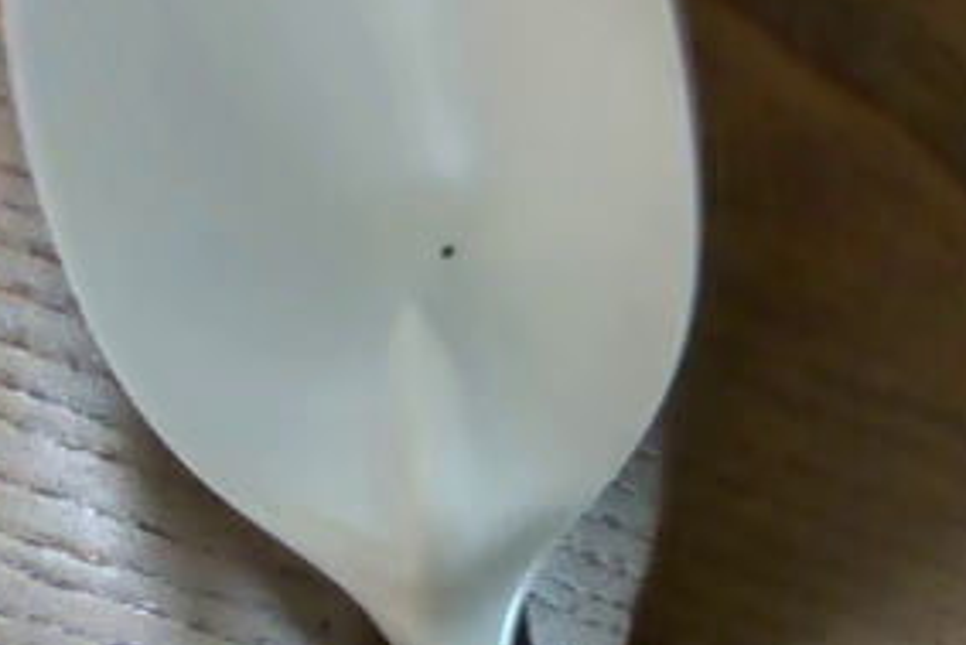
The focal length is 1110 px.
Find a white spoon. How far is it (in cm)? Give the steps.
Location: (349, 80)
Edges: (110, 354), (677, 354)
Apparent size = 677 − 110 = 567 px
True size ≈ 3.9 cm
Depth = focal length × true size / apparent size = 1110 × 3.9 / 567 = 7.6 cm
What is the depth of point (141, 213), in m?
0.07
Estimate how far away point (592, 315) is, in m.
0.07
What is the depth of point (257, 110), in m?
0.07
